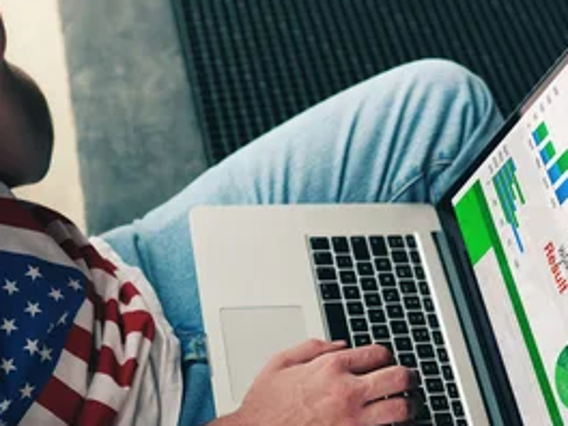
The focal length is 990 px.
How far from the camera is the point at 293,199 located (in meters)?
1.36

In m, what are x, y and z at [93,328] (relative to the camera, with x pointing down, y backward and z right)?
(0.13, -1.13, -0.22)

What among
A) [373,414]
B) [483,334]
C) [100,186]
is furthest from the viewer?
[100,186]

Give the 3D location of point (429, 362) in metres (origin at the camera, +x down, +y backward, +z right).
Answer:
(0.19, -1.25, 0.19)

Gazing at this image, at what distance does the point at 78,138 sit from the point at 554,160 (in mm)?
1143

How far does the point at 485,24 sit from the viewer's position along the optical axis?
224cm

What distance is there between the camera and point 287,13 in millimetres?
2220

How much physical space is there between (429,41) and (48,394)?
1.41 metres

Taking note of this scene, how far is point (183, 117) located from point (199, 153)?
0.10m

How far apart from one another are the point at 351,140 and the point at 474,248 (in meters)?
0.22

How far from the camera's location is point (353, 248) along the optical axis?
51.9 inches

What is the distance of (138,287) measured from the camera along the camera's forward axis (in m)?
1.26

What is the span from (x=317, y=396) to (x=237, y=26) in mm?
1300

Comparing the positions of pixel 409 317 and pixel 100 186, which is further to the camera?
pixel 100 186

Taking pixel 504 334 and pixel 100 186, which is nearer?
pixel 504 334

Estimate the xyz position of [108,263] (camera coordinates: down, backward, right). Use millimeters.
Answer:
(63, -1238, -219)

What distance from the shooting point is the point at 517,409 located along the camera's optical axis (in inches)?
46.0

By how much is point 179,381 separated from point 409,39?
124 centimetres

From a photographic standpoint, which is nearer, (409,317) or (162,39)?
(409,317)

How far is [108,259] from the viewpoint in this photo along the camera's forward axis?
127 cm

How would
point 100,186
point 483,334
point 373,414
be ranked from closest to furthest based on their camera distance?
point 373,414
point 483,334
point 100,186

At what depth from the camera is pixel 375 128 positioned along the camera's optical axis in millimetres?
1356

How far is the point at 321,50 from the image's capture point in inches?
85.2
